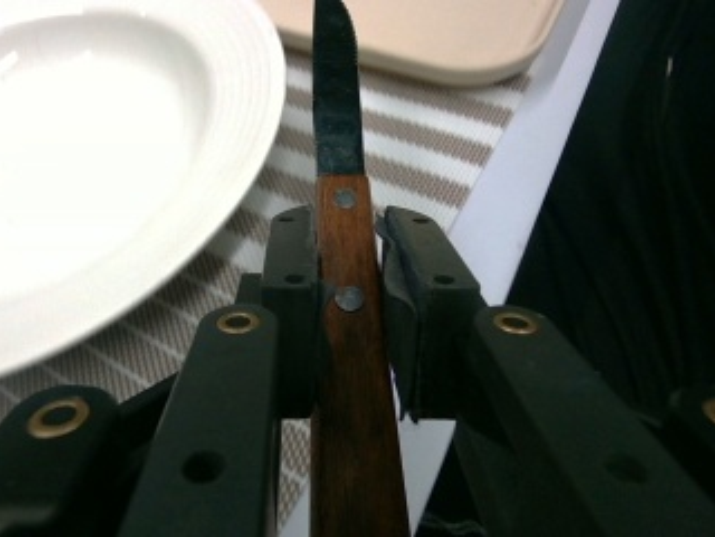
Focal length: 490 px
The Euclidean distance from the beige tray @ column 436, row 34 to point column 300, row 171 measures 10.0 cm.
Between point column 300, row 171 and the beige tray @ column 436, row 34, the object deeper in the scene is the beige tray @ column 436, row 34.
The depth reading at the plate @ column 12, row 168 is 19.5 cm.
